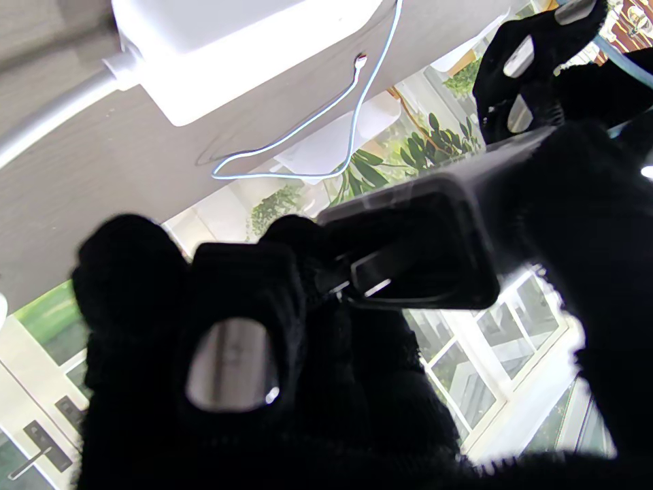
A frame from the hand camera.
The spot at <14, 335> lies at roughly 17.5 in from the camera.
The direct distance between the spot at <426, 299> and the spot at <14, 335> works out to 22.2 in.
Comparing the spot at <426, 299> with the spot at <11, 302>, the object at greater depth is the spot at <11, 302>.
